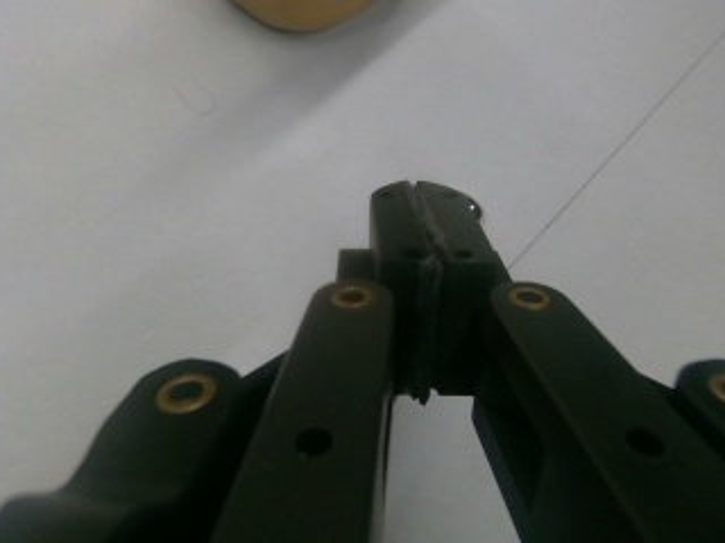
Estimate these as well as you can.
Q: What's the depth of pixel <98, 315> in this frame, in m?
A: Around 0.139 m
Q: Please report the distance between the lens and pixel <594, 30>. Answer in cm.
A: Around 20.1 cm
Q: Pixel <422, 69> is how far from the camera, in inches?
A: Around 7.1 in
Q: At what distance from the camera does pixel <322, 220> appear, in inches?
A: Around 6.2 in
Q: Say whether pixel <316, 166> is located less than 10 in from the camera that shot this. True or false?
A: True
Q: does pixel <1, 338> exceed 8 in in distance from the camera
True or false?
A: False
